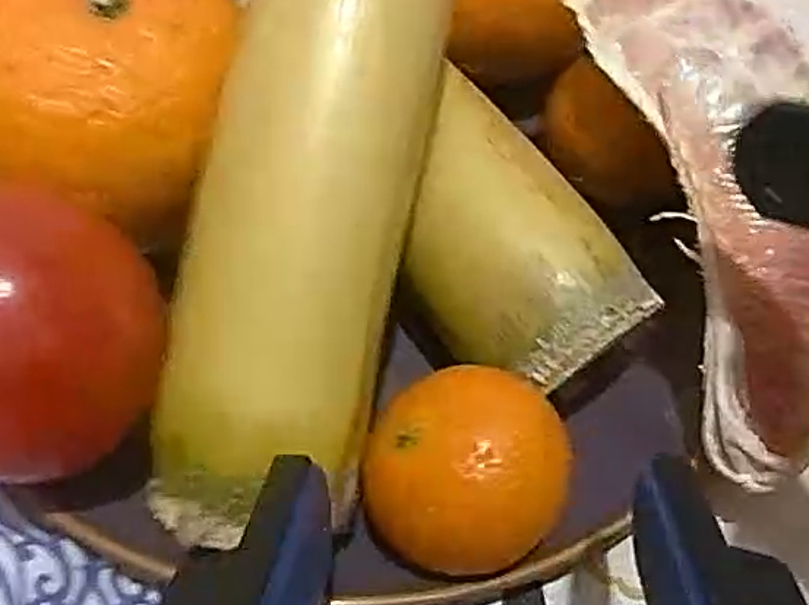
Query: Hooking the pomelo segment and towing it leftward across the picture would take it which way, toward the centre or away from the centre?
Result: Toward the centre.
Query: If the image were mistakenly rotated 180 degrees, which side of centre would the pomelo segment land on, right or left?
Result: Left.
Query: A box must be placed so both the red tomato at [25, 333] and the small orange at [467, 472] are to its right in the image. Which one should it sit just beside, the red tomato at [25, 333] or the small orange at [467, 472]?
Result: The red tomato.
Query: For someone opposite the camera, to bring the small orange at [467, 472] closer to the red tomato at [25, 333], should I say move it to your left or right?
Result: Right.
